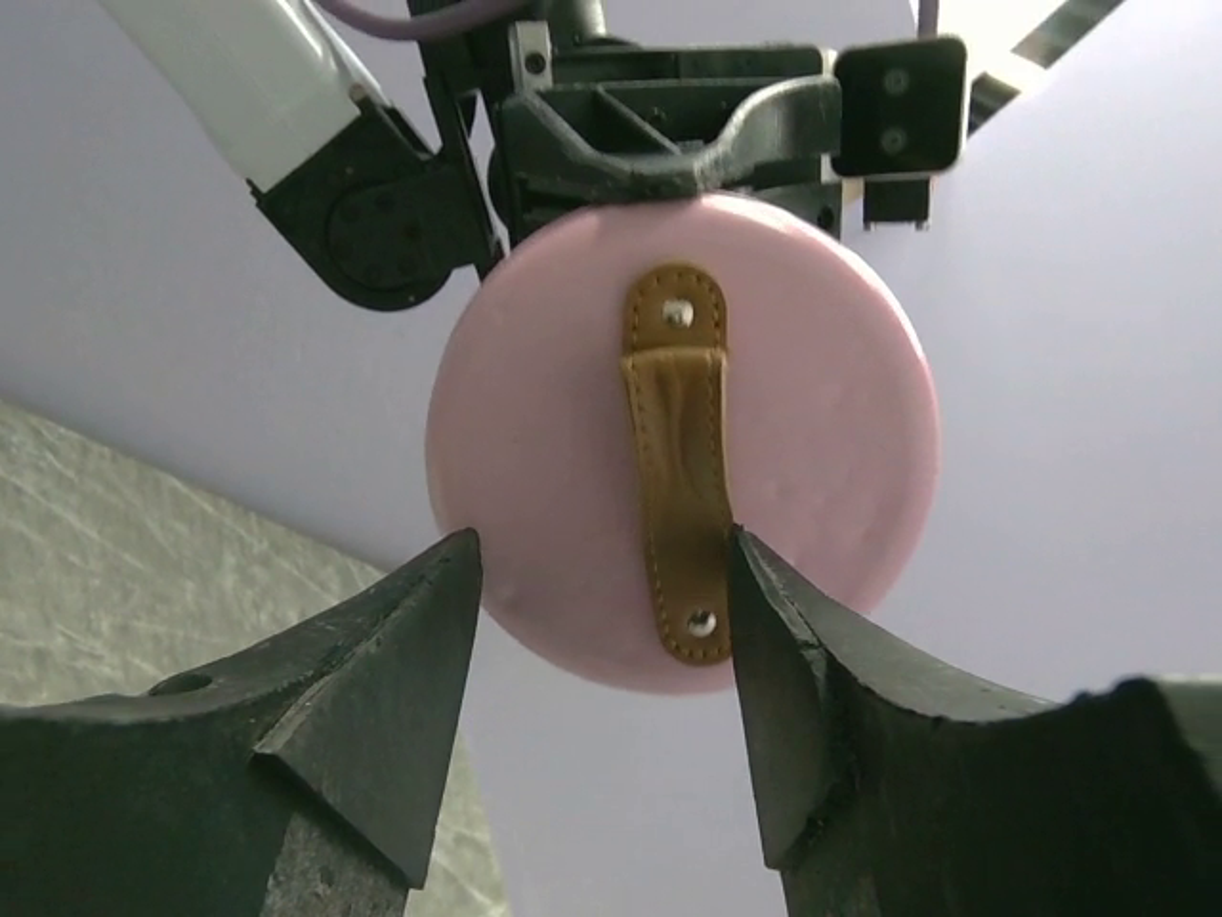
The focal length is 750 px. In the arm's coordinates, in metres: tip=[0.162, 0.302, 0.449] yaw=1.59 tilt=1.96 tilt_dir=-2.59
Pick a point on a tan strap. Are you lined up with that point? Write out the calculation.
Tan strap: at (682, 469)
Spot straight below the gripper: (598, 547)
Offset right in the image ~ -0.002 m
Offset up in the image ~ -0.002 m
Image right, in the arm's axes = (cos(yaw), sin(yaw)) = (cos(1.59), sin(1.59)) = (-0.019, 1.000)
Image up, in the arm's axes = (-sin(yaw), cos(yaw)) = (-1.000, -0.019)
Move = offset right * image right + offset up * image up = -0.002 * (-0.019, 1.000) + (-0.002) * (-1.000, -0.019) = (0.002, -0.002) m
Goal = tip + move = (0.162, 0.302) + (0.002, -0.002) = (0.164, 0.300) m
Length of the move = sqrt(0.002**2 + (-0.002)**2) = 0.003 m
Lined up (within 0.02 m)? 0.003 < 0.02, so yes
